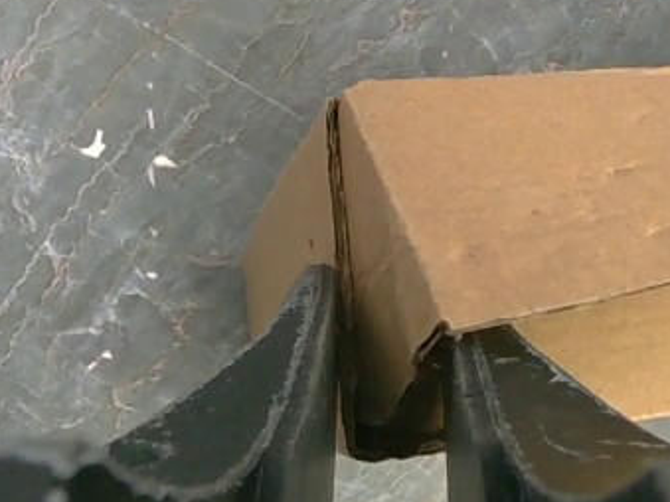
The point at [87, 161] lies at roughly 31.7 cm from the camera.
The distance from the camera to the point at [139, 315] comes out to 31.2 cm.
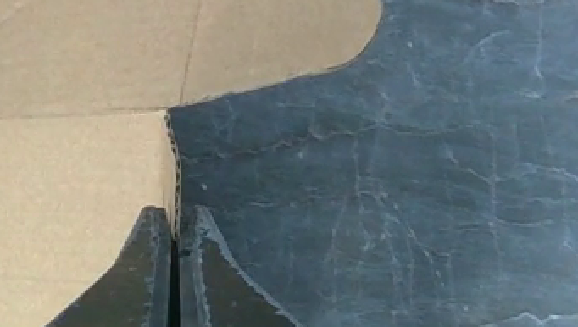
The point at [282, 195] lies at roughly 27.7 cm from the camera.
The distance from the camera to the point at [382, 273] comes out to 27.1 cm.
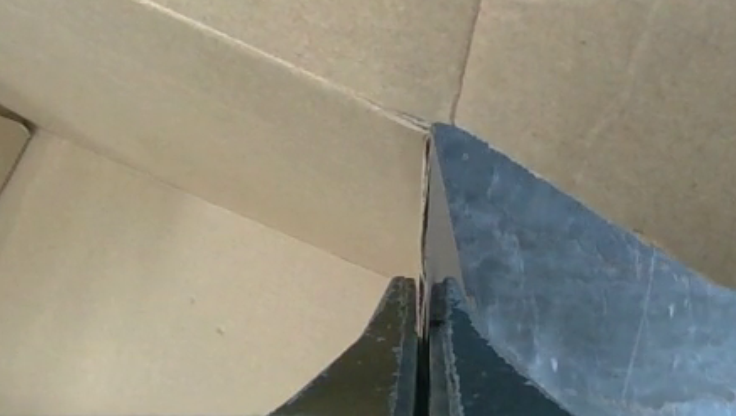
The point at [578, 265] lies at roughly 33.1 cm from the camera.
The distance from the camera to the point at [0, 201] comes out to 39.4 cm.
